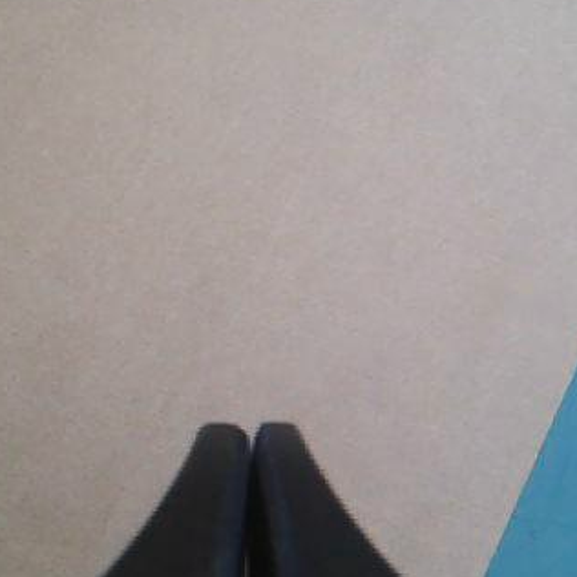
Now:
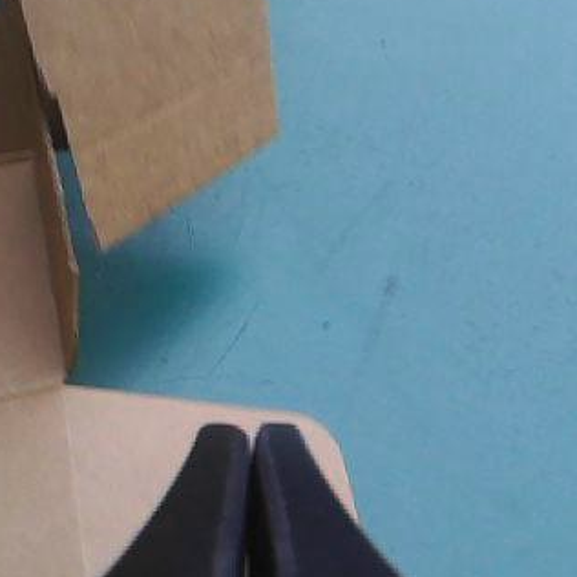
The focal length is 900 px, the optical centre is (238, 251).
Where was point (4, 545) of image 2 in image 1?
[93, 212]
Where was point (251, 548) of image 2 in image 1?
on the gripper
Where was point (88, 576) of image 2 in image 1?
[192, 252]
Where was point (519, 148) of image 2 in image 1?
out of view
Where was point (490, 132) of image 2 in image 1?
out of view
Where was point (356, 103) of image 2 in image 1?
out of view
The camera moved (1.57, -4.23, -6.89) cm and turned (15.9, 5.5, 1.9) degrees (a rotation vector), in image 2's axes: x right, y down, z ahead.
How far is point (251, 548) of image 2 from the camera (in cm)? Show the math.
Match in image 1: it moves with the camera, so can't triangulate
Estimated depth ≈ 10.2 cm
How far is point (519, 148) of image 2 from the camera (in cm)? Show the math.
Match in image 1: out of view, so can't triangulate
Estimated depth ≈ 45.8 cm
